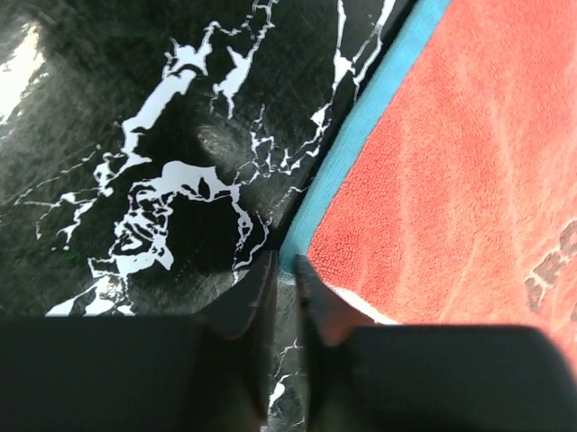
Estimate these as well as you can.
Which object has the greater depth, point (360, 268) or point (526, 246)? Answer in JSON.
=> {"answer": "point (526, 246)"}
the depth at point (158, 77) in centimetres? Answer in JSON.
=> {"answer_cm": 11.0}
Point (544, 206) is how far from the camera in centimetres? Answer in JSON.
=> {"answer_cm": 22.2}
Between point (365, 257) and point (528, 165), which is further from where the shot was taken? Answer in JSON.
=> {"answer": "point (528, 165)"}
Give me the direct distance from point (528, 165) to point (365, 257). In centimetres, please. Answer in JSON.
=> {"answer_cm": 11.5}
I want to know how far point (342, 269) is from the camera. In centimetres, please. Answer in JSON.
=> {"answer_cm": 17.0}
